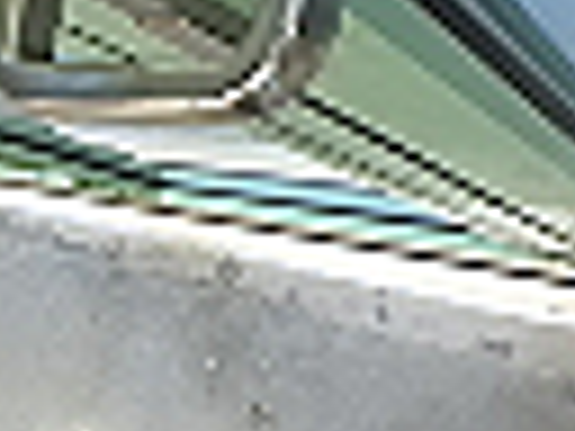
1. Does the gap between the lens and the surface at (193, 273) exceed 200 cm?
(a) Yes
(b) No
b
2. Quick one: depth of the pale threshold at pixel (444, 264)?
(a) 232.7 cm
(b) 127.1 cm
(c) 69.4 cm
b
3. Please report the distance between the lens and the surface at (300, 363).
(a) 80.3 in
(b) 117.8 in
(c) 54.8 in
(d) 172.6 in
c
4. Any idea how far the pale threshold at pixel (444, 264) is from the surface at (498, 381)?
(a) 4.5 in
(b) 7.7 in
b
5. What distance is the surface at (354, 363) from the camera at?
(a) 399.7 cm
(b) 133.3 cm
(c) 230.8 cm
b
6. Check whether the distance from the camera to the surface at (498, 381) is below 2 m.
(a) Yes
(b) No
a
